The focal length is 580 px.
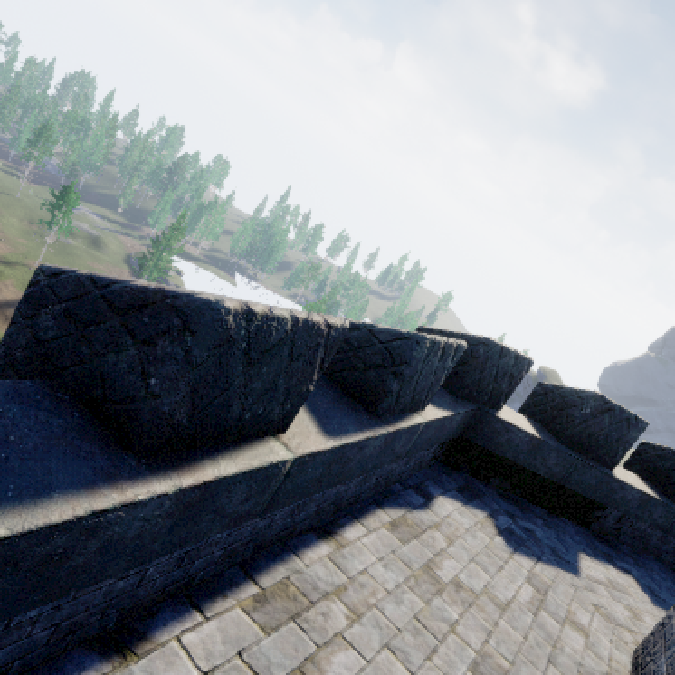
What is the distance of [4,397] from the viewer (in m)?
2.87

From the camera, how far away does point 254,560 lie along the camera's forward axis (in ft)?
14.5

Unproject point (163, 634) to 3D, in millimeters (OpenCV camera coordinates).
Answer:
(-1001, 1751, 3442)

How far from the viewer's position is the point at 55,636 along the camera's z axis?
286 centimetres

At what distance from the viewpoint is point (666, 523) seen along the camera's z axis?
993 centimetres

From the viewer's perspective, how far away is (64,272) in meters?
3.28

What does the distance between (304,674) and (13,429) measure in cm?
238

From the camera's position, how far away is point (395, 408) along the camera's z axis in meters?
5.71

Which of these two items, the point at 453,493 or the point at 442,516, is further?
the point at 453,493

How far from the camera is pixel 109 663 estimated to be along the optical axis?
3.12 m

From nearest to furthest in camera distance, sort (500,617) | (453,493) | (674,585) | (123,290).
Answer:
1. (123,290)
2. (500,617)
3. (453,493)
4. (674,585)

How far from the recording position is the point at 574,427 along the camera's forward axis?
9.18 m

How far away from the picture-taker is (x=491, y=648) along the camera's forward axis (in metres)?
5.00

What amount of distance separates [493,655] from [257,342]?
12.3ft

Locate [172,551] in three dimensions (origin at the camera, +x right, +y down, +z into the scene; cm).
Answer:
(-90, 120, 328)

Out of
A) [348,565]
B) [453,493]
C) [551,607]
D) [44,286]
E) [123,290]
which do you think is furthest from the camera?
[453,493]

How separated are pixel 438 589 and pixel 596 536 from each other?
5486 millimetres

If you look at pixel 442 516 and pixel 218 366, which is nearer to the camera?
pixel 218 366

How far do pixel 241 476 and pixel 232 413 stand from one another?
37cm

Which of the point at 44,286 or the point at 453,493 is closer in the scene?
the point at 44,286

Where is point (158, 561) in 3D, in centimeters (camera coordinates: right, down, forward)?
(-97, 124, 324)

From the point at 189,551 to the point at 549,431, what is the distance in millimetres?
7610

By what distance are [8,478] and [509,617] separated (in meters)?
4.96
